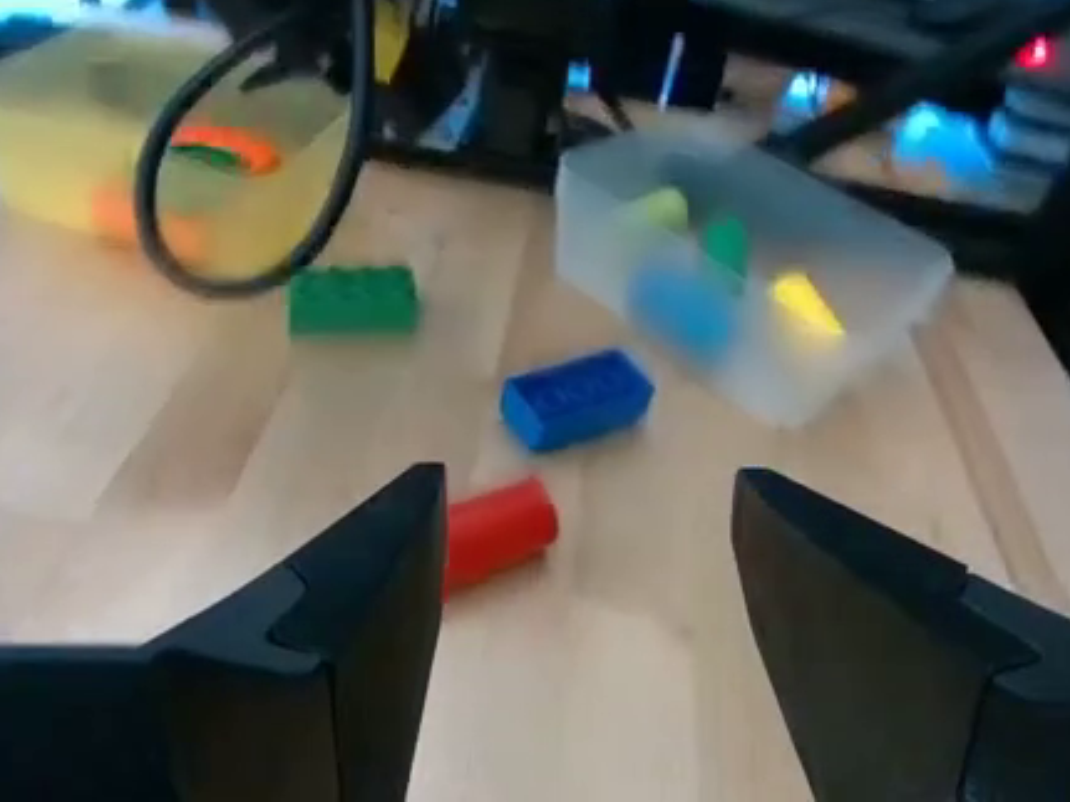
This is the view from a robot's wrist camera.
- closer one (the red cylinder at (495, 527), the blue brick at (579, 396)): red cylinder
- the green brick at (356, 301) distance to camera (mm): 396
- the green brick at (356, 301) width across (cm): 3.5
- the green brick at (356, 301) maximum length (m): 0.065
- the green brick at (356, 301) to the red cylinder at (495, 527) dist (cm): 15.2
